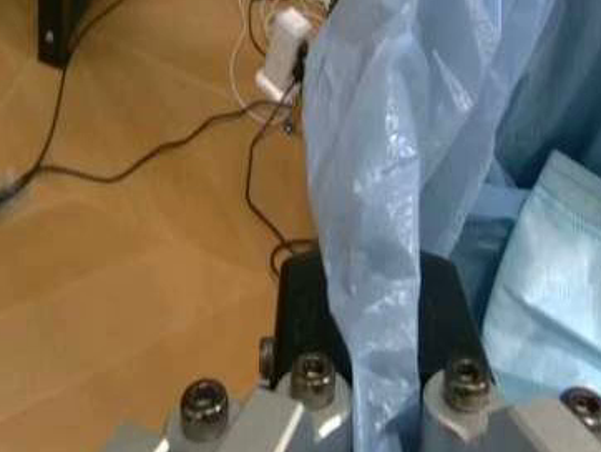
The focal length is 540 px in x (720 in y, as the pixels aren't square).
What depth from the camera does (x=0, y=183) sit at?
3.206 feet

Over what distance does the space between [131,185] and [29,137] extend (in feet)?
0.671

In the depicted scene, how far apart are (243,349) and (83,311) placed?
273mm

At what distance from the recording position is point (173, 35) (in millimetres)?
1356

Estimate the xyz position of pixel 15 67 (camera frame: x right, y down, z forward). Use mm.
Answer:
(-589, -247, 1132)

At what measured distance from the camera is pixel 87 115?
44.44 inches

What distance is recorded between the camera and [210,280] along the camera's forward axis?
3.336 ft

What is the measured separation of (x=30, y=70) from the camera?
44.83 inches

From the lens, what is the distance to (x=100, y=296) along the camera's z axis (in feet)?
3.047

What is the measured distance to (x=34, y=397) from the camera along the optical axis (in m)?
0.808

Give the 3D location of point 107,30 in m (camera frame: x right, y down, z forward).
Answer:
(-0.453, -0.345, 1.283)

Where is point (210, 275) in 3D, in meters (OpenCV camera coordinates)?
(-0.169, 0.069, 1.023)

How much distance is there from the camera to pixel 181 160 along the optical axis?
1.151 metres

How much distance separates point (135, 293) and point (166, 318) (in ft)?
0.214

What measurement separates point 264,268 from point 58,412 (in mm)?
422

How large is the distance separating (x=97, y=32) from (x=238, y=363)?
2.326ft

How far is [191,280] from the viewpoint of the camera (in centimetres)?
100.4

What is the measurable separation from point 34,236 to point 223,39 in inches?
25.93
